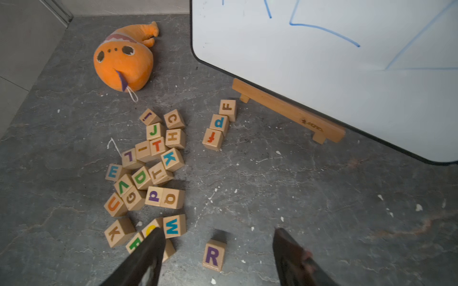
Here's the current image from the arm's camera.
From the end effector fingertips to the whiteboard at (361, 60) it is 24.0 centimeters.
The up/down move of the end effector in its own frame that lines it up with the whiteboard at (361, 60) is 8.5 centimeters up.
